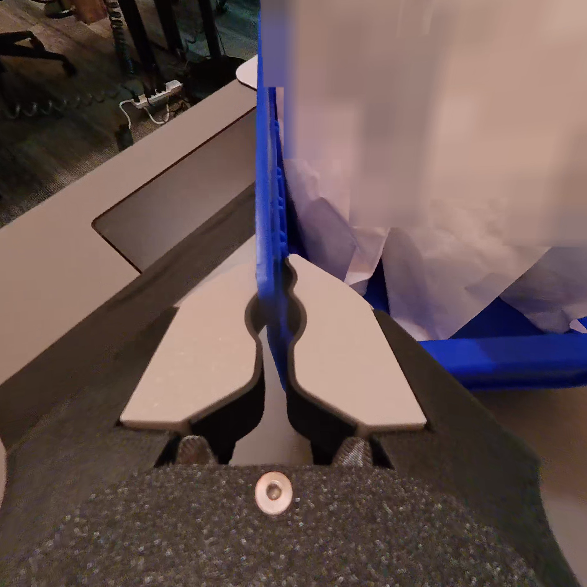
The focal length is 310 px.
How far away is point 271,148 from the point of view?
0.154 meters

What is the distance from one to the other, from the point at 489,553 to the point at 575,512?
232 millimetres

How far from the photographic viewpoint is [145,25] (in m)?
1.836

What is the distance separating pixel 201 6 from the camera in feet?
3.912

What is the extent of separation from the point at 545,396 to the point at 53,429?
11.29 inches

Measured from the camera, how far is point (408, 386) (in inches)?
2.91

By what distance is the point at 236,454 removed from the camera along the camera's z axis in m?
0.212

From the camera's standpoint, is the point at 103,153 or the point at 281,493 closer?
the point at 281,493

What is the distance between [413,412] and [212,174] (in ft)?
1.055

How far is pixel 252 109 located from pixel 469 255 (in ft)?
1.127

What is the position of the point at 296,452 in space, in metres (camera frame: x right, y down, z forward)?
(0.001, 0.107, 0.214)

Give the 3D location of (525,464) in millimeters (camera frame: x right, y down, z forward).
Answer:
(134, 99, 192)

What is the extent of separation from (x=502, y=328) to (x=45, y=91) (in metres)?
2.266

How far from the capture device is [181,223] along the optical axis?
0.297 metres

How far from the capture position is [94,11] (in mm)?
1813

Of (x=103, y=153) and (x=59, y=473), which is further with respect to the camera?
(x=103, y=153)

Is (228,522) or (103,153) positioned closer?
(228,522)

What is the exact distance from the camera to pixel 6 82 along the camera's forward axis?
1569 mm

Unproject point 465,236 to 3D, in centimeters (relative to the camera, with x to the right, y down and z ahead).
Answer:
(7.5, -2.5, 13.8)

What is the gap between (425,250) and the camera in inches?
6.03

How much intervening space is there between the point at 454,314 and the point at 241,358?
0.131 metres
